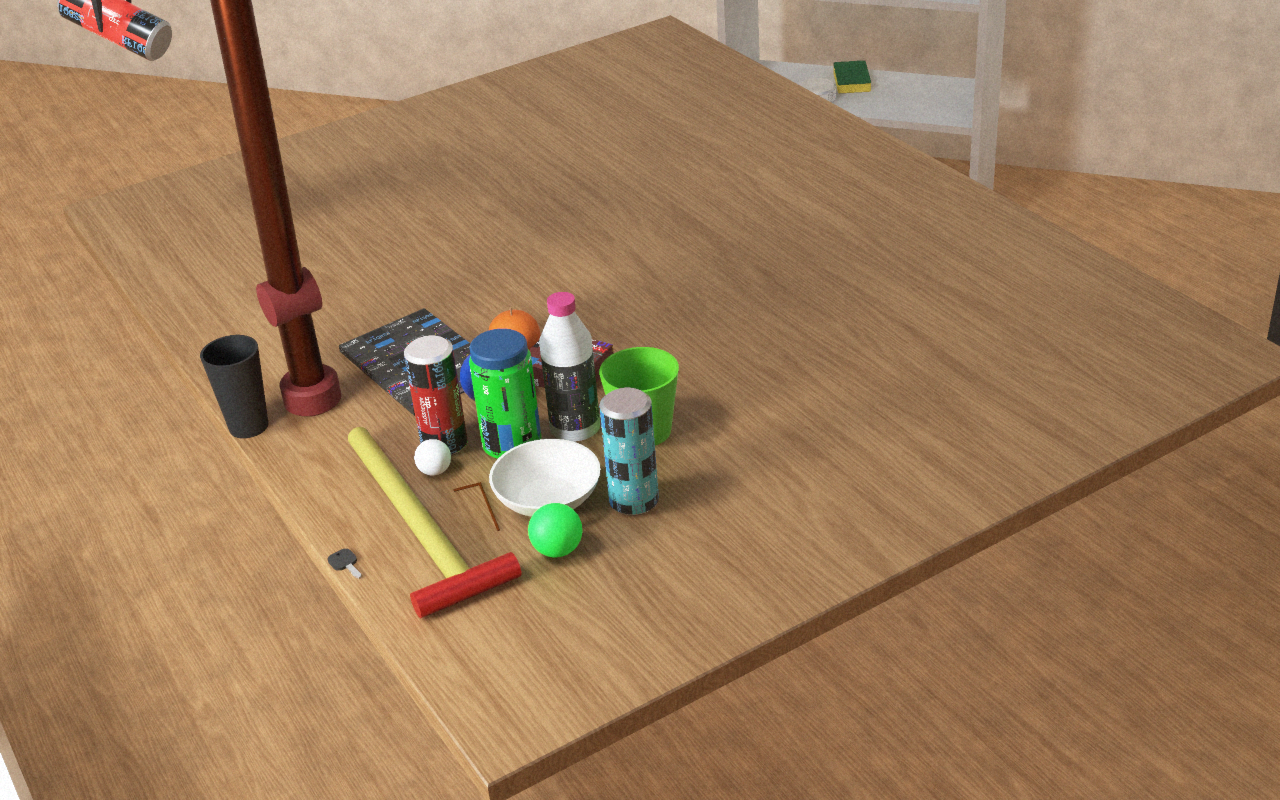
The bowl at (x=544, y=475) is how far from the camera? Measure in centimeters.
176
Out of the surface at (x=61, y=320) and the cup at (x=237, y=383), which one is the farther away?
surface at (x=61, y=320)
If you measured straight from the cup at (x=237, y=383) to the surface at (x=181, y=243) with a ruler, what would you get? Measure in centimeters.
52
Range to the can at (x=122, y=25)? Measure in centimeters.
196
What's the distance to the ball at (x=432, y=457) from the camera position? Measure in centimeters.
175
